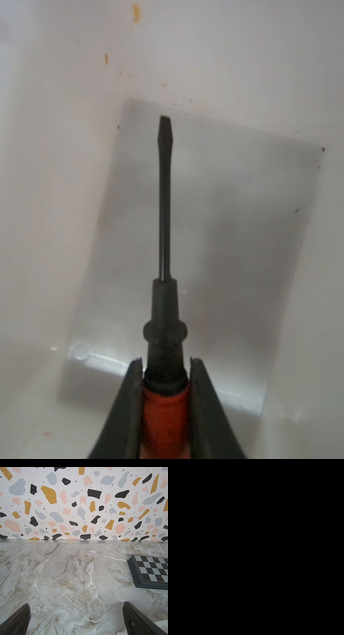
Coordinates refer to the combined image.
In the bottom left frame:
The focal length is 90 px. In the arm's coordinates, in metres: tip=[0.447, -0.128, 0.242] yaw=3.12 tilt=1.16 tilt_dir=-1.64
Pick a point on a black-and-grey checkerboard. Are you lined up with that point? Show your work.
Black-and-grey checkerboard: pixel (164, 573)
Spot straight below the gripper: (66, 626)
Error right in the picture ≈ 0.376 m
Error up in the picture ≈ 0.160 m
Picture right, in the arm's axes = (cos(yaw), sin(yaw)) = (cos(3.12), sin(3.12)) = (-1.000, 0.022)
Picture up, in the arm's axes = (-sin(yaw), cos(yaw)) = (-0.022, -1.000)
Move = error right · picture right + error up · picture up = 0.376 · (-1.000, 0.022) + 0.160 · (-0.022, -1.000) = (-0.380, -0.152) m
Target = tip + move = (0.447, -0.128) + (-0.380, -0.152) = (0.067, -0.280) m
Distance to move = √((-0.380)² + (-0.152)²) = 0.409 m
Lined up (within 0.02 m)? 0.409 ≥ 0.02, so no
